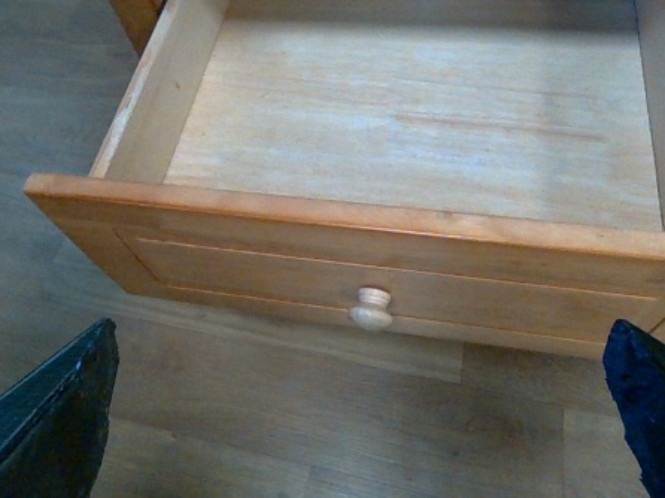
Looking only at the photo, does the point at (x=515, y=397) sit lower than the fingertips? Yes.
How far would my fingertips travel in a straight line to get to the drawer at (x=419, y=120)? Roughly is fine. The gap from the gripper tips to the drawer at (x=419, y=120) is around 0.34m.
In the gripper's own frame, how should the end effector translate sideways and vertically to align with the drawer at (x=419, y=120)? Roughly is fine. To line the gripper up with the drawer at (x=419, y=120) in its own frame, it should move 0.08m to the right and 0.09m down.
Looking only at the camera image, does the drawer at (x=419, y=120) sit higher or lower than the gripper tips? In the camera image, the drawer at (x=419, y=120) appears higher than the gripper tips.
